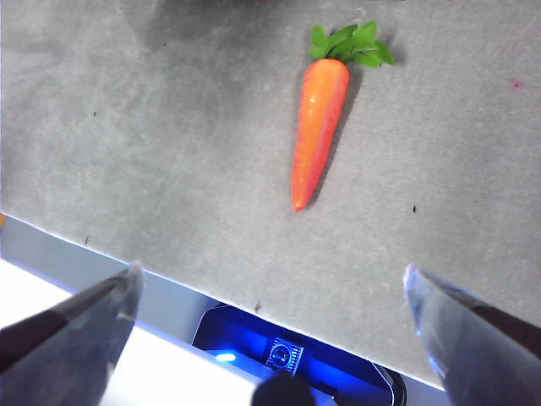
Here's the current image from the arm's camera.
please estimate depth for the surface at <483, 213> Approximately 30.7cm
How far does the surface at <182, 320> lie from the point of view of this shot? Approximately 109.8cm
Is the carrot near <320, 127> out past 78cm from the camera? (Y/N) N
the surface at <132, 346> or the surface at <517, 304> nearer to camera The surface at <517, 304>
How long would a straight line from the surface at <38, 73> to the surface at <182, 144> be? Approximately 27.0cm
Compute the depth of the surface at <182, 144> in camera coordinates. Approximately 41.7cm
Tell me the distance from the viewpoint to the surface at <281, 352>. Approximately 89.2cm
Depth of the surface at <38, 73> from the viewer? Approximately 52.2cm
